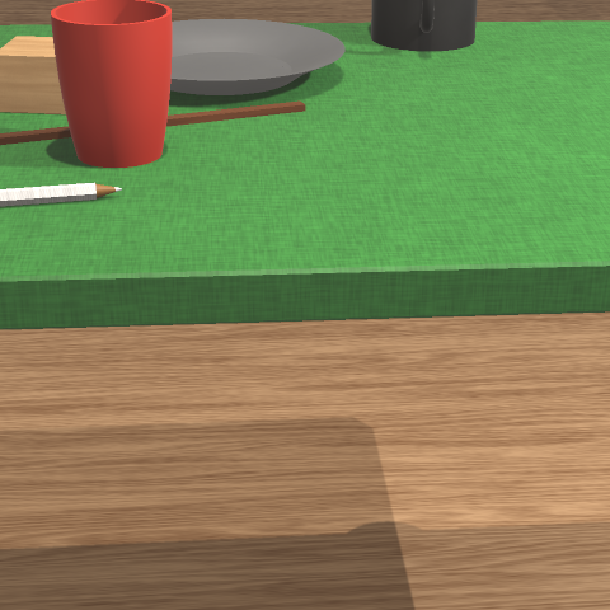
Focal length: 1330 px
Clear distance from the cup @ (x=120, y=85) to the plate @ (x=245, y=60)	0.073 m
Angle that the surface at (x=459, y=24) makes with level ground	90 deg
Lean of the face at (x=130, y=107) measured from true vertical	7 deg
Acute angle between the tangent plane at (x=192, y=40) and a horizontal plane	25 deg
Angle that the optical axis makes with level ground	25 deg
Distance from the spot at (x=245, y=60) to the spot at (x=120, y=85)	0.265 m
